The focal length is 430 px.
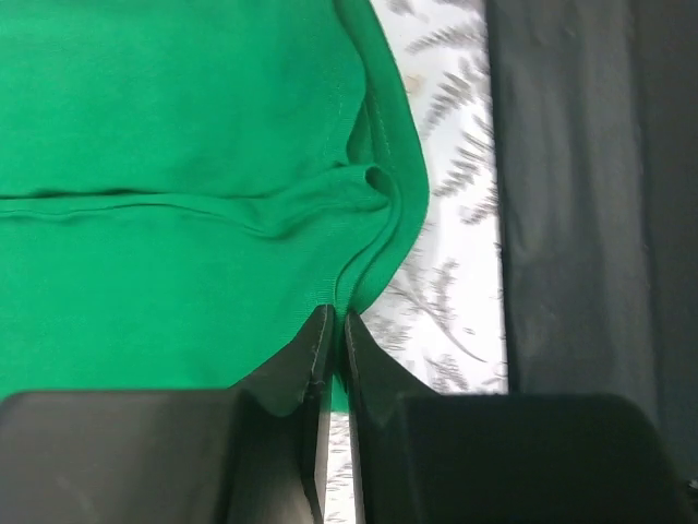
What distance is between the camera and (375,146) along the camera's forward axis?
0.195 metres

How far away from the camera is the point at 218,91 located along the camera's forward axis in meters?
0.211

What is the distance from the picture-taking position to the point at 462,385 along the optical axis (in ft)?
0.680

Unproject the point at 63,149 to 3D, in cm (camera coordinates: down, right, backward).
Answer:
(-6.0, -14.1, -21.6)

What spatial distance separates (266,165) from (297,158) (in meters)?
0.016

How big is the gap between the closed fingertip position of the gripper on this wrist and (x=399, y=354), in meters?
0.072

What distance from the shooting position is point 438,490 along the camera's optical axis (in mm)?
32

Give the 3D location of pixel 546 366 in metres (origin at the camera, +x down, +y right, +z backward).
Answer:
(0.048, 0.099, -0.204)

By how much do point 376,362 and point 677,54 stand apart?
0.220m

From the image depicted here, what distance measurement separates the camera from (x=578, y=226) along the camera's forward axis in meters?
0.203

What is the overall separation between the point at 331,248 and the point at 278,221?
0.028 m

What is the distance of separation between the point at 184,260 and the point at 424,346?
12.6 cm

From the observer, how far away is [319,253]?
0.198 m

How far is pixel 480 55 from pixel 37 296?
253 mm

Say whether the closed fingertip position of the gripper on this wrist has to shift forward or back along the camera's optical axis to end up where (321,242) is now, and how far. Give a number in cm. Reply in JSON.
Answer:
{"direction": "forward", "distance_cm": 4.9}

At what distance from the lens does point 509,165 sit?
205 millimetres

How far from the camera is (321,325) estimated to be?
0.394 ft

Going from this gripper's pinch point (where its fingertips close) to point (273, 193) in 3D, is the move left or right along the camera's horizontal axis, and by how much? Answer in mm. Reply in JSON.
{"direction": "left", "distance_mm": 31}

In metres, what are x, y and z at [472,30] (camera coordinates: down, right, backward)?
(-0.115, 0.064, -0.206)

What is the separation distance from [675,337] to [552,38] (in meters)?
0.154

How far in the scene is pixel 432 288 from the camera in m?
0.208

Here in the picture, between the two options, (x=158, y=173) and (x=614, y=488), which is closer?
(x=614, y=488)

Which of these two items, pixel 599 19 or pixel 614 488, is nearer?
pixel 614 488

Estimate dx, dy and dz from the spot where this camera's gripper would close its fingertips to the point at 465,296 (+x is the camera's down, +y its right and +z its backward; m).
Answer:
(-0.003, 0.062, -0.058)

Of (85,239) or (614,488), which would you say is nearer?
(614,488)
